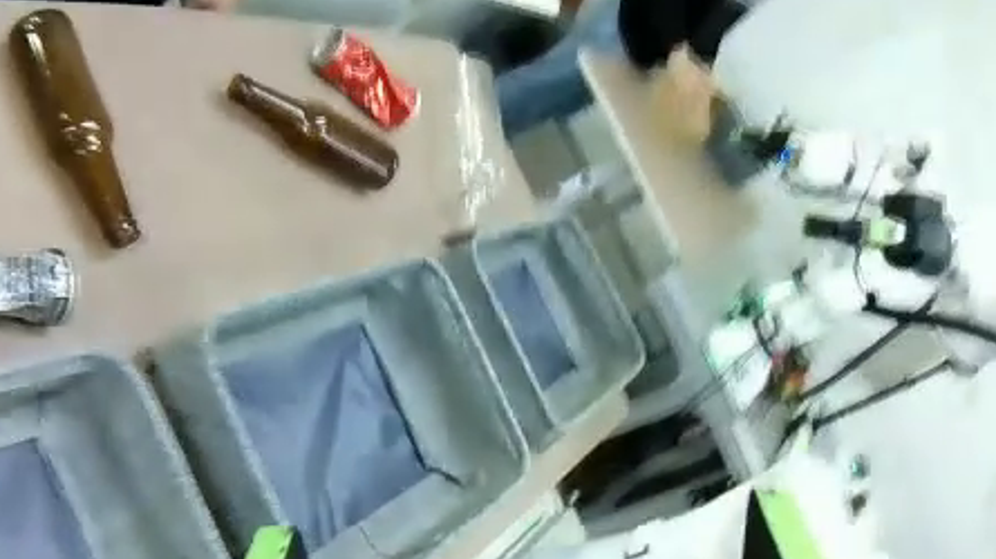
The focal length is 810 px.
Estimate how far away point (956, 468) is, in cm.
282.3
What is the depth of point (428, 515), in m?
0.69
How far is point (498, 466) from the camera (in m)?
0.71
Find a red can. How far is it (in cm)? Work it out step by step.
Pixel: (343, 57)
Edge pixels: (320, 41), (410, 115)
Span in the image = √((410 - 320)² + (115 - 41)²) = 117 px
Physical span ≈ 13.1 cm
Distance from the camera = focal length × physical span / span in the image = 810 × 13.1 / 117 = 90.7 cm
